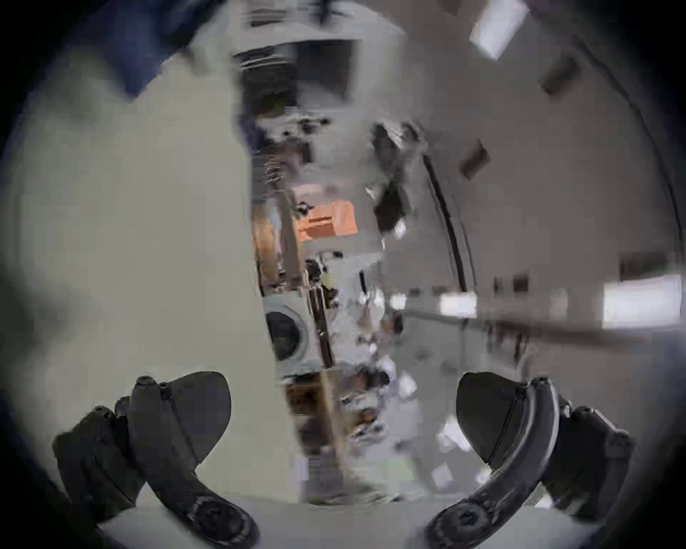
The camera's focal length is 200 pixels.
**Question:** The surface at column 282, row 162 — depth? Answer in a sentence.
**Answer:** It's roughly 4.08 m from the lens.

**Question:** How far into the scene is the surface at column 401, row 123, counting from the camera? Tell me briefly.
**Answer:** Somewhere near 4.93 m.

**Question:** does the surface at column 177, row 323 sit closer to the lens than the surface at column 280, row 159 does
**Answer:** yes

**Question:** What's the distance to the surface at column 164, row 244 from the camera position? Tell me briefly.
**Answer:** Around 0.26 m.

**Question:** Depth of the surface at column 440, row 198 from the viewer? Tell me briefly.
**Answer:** 3.96 m, roughly.

